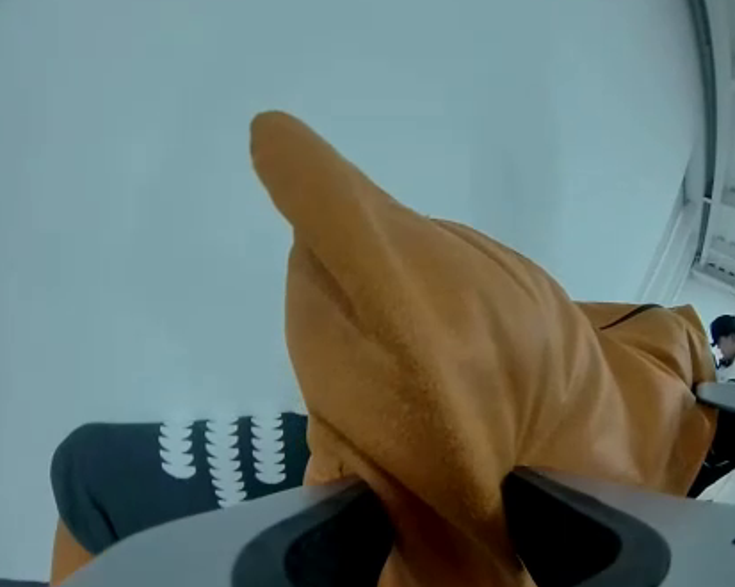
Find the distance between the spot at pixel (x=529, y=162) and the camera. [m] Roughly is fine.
Maybe 0.46 m.
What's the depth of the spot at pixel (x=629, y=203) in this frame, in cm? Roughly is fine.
Roughly 69 cm.
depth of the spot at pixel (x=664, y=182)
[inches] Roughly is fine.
I'd say 31 in.
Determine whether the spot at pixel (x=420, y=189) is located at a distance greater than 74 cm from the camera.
no
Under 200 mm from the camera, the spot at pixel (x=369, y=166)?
no
